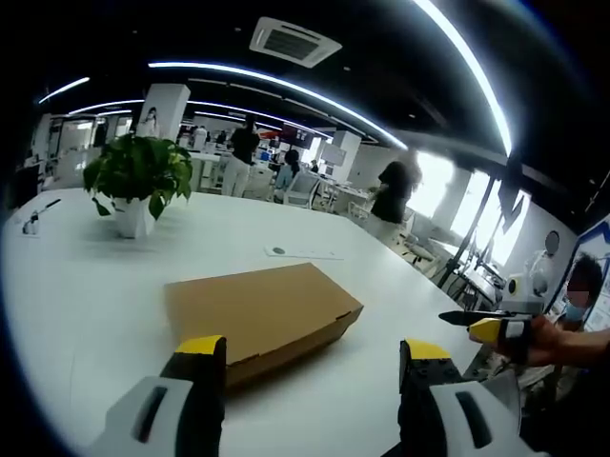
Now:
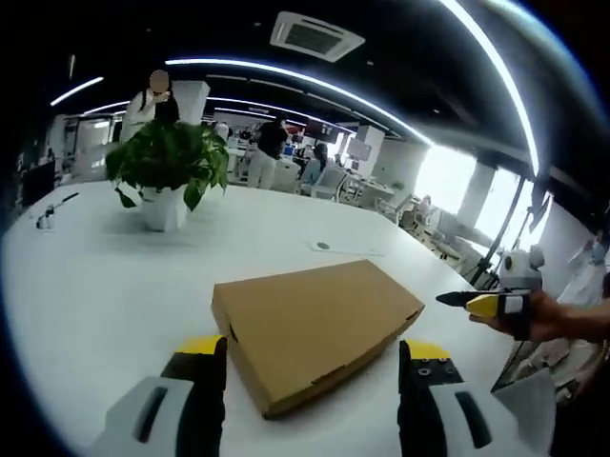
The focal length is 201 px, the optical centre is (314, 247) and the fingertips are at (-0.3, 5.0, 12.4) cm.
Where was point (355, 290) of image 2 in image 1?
[289, 291]
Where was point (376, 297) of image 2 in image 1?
[310, 297]
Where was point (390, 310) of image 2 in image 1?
[323, 310]
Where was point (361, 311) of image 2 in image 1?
[291, 310]
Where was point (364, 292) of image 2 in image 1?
[298, 293]
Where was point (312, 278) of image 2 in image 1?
[249, 279]
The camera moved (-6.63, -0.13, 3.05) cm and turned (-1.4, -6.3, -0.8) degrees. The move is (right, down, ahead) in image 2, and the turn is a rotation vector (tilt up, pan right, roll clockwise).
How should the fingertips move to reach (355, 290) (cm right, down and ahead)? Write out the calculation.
In image 1: (289, 291)
Lens distortion: small
Corrected for the turn = (289, 291) rotated by (1.4, 6.3, 0.8) degrees = (311, 285)
Parallax in x = 311 - 355 = -44 px
Pixels from centre = 311 - 314 = -3 px
Depth = (focal length · move right - pixels from centre · move ahead) / parallax = (201 · (-6.63) - (-3) · 3.05) / (-44) = (-1332.63 - (-9.15)) / (-44) = -1323.48 / (-44) = 30.1 cm
Right of the camera ≈ 6.3 cm
Down from the camera ≈ 6.6 cm
Offset = (right, down, depth) - fingertips = (6.3, 6.6, 30.1) - (-0.3, 5.0, 12.4) = (6.6, 1.6, 17.7) cm
Would closing now pinch that exact spot? no
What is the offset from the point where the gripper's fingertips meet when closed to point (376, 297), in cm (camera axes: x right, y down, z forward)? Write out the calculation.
In image 1: (310, 297)
Lens distortion: too large to triangulate
Depth by eye ≈ 28.9 cm
Right of the camera ≈ 9.6 cm
Down from the camera ≈ 7.5 cm
Offset = (right, down, depth) - fingertips = (9.6, 7.5, 28.9) - (-0.3, 5.0, 12.4) = (9.9, 2.5, 16.5) cm
Would closing now pinch that exact spot? no
